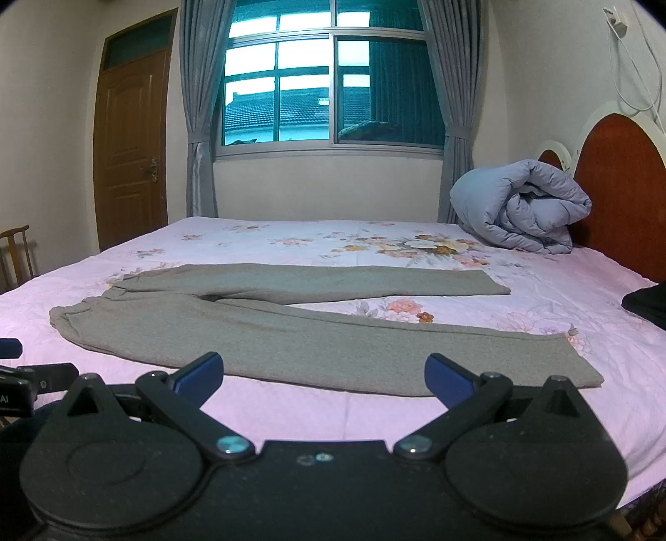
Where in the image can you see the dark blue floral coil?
There isn't a dark blue floral coil in this view.

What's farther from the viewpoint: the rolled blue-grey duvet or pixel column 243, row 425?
That would be the rolled blue-grey duvet.

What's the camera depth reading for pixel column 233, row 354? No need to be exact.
The camera is 377 millimetres from pixel column 233, row 354.

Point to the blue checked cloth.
I'd need a view that shows the blue checked cloth, and this one doesn't.

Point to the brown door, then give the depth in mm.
column 129, row 142, 1924 millimetres

